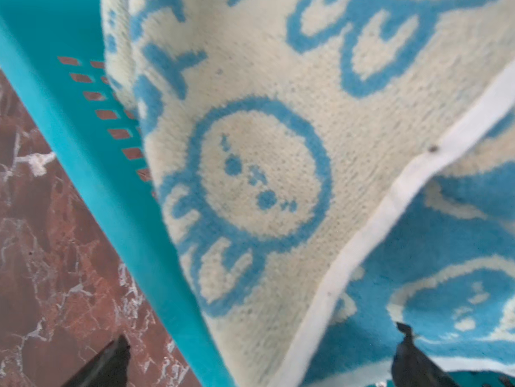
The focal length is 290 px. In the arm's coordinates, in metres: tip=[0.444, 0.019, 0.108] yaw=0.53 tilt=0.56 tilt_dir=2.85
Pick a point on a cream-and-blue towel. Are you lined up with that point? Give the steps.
Cream-and-blue towel: at (256, 132)
Spot straight below the gripper: (253, 354)
Gap right in the picture ≈ 0.001 m
Gap up in the picture ≈ 0.068 m
Picture right, in the arm's axes = (cos(yaw), sin(yaw)) = (cos(0.53), sin(0.53)) = (0.863, 0.506)
Picture up, in the arm's axes = (-sin(yaw), cos(yaw)) = (-0.506, 0.863)
Move = gap right × picture right + gap up × picture up = 0.001 × (0.863, 0.506) + 0.068 × (-0.506, 0.863) = (-0.034, 0.059) m
Target = tip + move = (0.444, 0.019) + (-0.034, 0.059) = (0.410, 0.078) m
Length of the move = √((-0.034)² + 0.059²) = 0.068 m
Lined up (within 0.02 m)? 0.068 ≥ 0.02, so no
